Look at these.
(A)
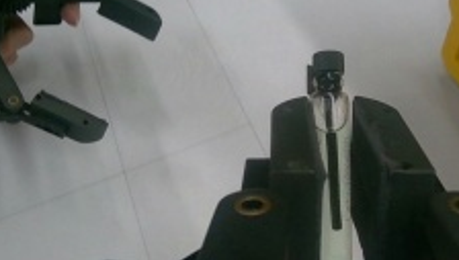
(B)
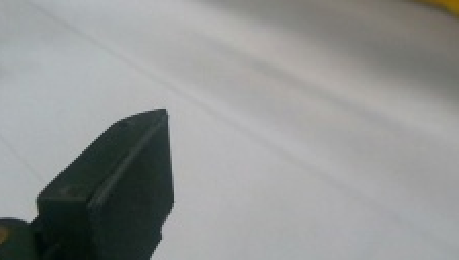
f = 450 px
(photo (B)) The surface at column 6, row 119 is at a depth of 313 mm.
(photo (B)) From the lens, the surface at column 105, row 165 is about 79 mm away.
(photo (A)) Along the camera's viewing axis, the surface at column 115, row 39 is 389 mm out.
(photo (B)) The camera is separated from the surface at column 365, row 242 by 195 mm.
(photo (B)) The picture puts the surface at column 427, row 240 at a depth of 188 mm.
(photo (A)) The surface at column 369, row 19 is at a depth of 369 mm.
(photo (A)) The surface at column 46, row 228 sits 299 mm from the camera.
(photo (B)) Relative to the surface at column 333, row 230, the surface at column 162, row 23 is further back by 152 mm.
